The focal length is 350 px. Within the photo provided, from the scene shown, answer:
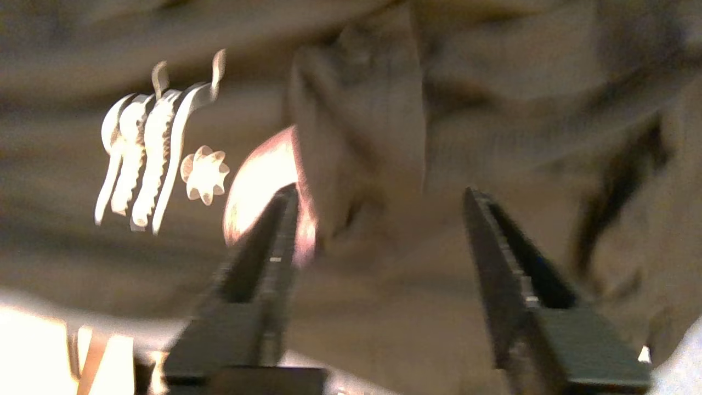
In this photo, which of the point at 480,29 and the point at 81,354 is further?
the point at 81,354

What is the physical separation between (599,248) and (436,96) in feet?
0.393

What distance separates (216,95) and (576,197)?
190 mm

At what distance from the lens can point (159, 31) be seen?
166 millimetres

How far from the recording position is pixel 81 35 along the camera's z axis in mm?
165

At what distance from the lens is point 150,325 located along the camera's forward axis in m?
0.224

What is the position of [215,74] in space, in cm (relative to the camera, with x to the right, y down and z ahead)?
(-6.7, -6.1, 17.2)

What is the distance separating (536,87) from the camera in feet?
0.561

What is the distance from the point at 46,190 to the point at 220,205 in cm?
9.2

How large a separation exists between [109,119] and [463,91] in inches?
6.88

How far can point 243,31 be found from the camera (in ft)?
0.544

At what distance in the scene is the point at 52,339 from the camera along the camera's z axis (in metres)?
0.228

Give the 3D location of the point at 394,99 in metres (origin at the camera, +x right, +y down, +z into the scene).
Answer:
(0.019, -0.047, 0.165)

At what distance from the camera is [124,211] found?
196 millimetres

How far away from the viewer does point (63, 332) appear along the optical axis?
229mm

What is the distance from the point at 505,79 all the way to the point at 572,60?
34 mm

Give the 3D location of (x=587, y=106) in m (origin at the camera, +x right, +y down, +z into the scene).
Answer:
(0.115, -0.046, 0.175)

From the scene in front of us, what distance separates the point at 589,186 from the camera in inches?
7.18

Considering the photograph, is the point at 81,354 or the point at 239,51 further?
the point at 81,354

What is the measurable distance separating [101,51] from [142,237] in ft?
0.322
